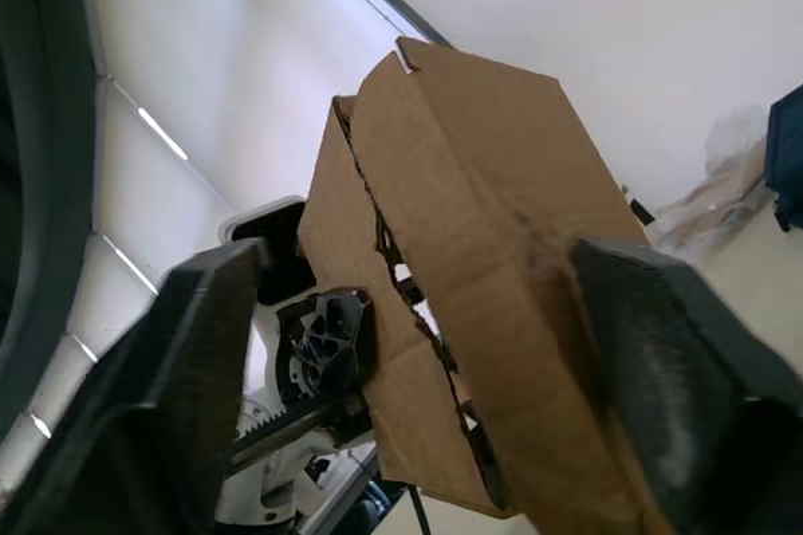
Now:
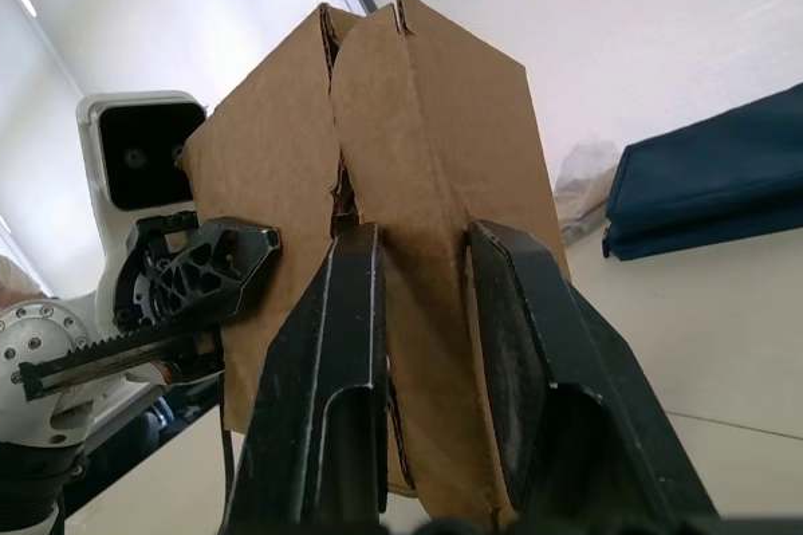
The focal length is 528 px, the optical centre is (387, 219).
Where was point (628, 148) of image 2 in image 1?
[774, 106]
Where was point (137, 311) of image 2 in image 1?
[296, 389]
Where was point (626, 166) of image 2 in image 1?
[778, 127]
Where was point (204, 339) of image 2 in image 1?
[351, 401]
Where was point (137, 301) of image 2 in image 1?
[294, 379]
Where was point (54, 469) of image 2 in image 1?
out of view
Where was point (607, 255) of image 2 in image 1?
[788, 228]
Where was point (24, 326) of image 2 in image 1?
hidden
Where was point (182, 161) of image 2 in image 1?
[301, 250]
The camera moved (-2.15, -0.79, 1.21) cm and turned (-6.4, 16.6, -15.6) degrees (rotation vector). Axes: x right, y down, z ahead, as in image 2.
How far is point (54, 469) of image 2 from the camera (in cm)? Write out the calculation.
In image 1: out of view, so can't triangulate
Depth by eye ≈ 25.2 cm
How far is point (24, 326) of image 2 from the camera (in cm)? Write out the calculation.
In image 1: hidden, so can't triangulate
Depth by eye ≈ 24.4 cm
